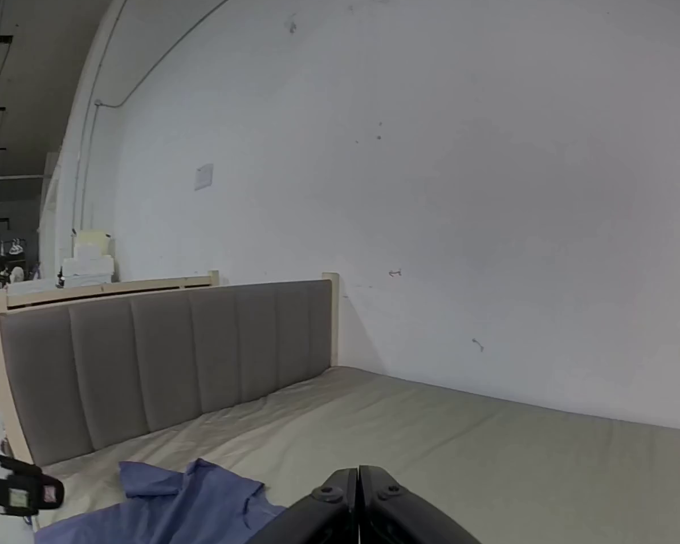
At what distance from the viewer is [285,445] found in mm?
670

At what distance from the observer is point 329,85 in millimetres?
1399

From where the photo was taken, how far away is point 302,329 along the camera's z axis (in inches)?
45.73

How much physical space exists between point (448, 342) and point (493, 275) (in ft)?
0.938

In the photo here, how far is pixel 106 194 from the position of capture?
3587mm

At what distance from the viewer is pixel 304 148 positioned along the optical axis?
58.24 inches

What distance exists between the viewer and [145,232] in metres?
2.673

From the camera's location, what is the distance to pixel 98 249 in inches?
116.71

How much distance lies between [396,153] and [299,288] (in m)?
0.631

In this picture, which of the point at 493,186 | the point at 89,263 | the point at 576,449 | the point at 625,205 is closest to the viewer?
the point at 576,449

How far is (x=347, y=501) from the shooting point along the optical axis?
0.074 meters

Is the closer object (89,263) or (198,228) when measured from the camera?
(198,228)

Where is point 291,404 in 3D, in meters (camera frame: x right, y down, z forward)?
(-0.151, 0.391, 0.912)

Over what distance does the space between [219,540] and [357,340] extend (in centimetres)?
99.3

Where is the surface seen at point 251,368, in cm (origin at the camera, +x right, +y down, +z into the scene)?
(-28.3, 29.5, 96.2)

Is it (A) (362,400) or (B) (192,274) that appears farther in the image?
(B) (192,274)

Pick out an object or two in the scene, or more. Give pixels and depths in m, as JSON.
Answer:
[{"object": "shirt", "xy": [171, 524], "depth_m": 0.369}]

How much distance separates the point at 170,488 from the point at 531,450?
2.613 feet
